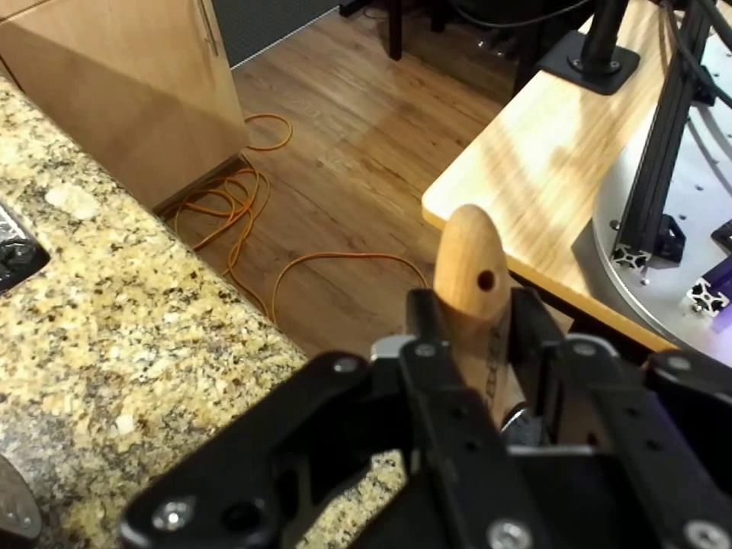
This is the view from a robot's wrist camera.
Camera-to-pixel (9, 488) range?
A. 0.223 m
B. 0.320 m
B
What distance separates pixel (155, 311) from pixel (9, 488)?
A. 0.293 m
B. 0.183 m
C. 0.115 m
B
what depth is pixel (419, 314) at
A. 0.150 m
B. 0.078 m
A
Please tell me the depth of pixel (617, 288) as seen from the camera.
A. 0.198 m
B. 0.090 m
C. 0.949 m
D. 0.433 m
D
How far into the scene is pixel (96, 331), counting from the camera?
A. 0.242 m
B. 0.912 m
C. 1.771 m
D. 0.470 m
D
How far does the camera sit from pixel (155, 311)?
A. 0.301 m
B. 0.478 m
B
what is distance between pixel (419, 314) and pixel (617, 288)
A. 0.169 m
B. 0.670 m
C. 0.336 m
C
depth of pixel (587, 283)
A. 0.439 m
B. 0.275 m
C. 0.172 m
A
